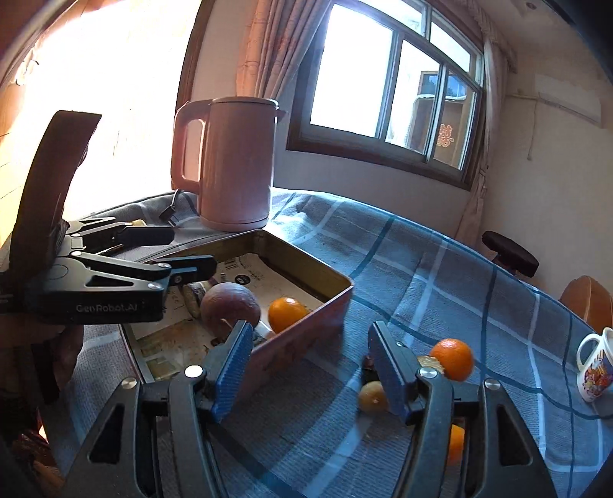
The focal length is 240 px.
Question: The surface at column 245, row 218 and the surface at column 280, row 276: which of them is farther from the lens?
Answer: The surface at column 245, row 218.

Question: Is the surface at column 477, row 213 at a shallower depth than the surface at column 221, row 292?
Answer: No.

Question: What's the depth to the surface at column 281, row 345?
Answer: Around 6.2in.

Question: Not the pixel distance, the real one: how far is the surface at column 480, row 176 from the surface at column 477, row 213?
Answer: Around 14.5in.

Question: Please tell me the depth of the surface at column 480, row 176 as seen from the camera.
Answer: Around 67.0in.

